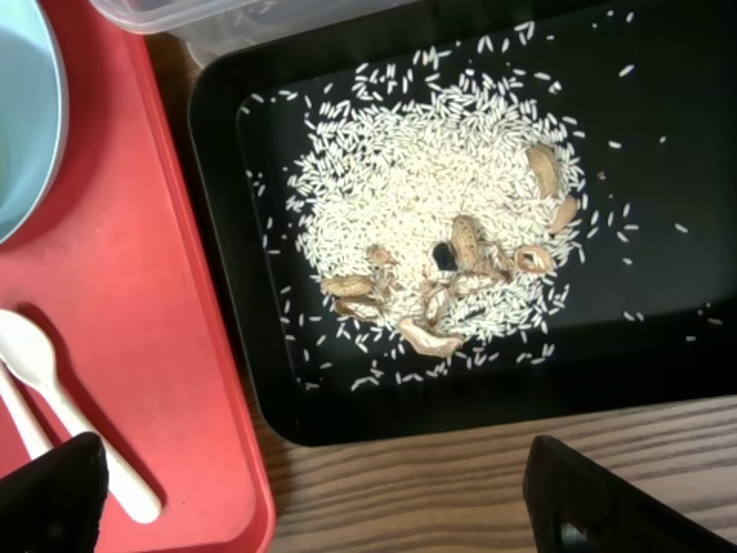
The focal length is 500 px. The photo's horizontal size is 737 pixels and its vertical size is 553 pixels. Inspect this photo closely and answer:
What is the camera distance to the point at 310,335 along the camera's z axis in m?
0.271

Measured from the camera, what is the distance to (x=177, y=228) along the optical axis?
261 mm

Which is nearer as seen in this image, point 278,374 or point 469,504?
point 278,374

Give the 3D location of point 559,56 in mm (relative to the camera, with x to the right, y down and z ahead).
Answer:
(87, -101, 237)

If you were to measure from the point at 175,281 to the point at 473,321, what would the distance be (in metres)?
0.162

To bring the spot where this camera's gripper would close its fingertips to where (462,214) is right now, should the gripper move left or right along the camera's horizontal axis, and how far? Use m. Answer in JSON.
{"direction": "right", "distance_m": 0.056}

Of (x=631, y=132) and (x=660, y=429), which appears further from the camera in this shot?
(x=660, y=429)

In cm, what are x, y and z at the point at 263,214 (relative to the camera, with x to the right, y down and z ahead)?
(-5.6, -3.3, 25.9)

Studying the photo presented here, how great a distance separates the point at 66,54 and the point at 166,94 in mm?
58

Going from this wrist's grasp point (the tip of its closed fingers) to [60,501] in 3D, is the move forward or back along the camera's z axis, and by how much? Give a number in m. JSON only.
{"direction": "back", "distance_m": 0.021}

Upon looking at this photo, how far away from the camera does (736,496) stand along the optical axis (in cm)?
28.2

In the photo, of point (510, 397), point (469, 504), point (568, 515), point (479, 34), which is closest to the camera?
point (568, 515)

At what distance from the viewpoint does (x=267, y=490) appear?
0.275 meters

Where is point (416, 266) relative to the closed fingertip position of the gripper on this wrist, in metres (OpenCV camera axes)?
(0.034, -0.040, 0.161)

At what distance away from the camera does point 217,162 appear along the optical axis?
0.755ft

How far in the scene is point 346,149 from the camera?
25.0cm

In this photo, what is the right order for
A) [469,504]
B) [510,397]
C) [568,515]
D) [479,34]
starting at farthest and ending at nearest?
[469,504] > [510,397] > [479,34] > [568,515]

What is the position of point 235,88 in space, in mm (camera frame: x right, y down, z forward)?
(-64, -90, 232)

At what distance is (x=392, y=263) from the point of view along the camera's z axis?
10.13 inches

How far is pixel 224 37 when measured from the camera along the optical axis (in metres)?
0.233

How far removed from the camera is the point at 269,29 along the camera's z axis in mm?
232

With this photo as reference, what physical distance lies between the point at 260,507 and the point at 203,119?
0.220m

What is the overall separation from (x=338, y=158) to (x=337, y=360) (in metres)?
0.108

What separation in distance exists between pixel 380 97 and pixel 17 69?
7.56 inches

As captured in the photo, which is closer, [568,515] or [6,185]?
[568,515]

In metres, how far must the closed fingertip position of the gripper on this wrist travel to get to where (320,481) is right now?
0.217

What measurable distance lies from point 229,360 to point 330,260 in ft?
0.252
